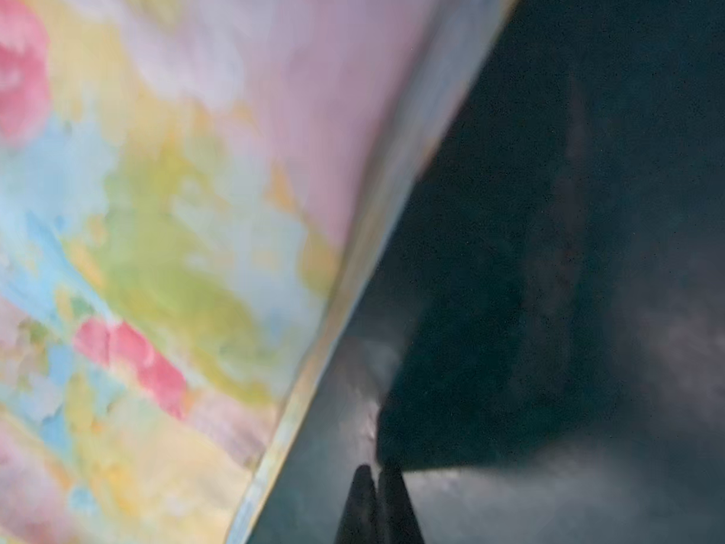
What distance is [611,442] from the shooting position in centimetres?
7.7

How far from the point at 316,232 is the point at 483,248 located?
0.110 ft

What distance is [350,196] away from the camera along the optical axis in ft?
0.258

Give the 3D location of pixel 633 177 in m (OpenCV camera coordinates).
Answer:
(0.043, -0.014, 0.062)

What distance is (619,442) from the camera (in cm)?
7.6

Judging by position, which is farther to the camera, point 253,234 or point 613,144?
point 253,234

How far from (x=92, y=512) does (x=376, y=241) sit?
14.6cm

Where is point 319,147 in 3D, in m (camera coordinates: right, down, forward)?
(-0.008, -0.022, 0.077)

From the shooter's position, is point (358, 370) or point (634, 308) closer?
point (634, 308)

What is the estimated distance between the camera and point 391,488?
0.291ft

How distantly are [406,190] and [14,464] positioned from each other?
0.168 meters

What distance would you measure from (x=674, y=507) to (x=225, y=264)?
0.103 meters

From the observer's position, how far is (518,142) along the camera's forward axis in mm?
67

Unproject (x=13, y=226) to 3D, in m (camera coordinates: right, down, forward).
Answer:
(-0.091, -0.011, 0.104)

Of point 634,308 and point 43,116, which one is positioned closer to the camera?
point 634,308

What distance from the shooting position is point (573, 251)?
0.069 metres

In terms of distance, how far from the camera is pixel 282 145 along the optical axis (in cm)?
7.8

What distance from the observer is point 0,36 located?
3.38 inches

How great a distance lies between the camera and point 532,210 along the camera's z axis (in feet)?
0.227

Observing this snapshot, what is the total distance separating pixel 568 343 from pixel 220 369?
3.22 inches

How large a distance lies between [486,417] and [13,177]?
12.4 cm
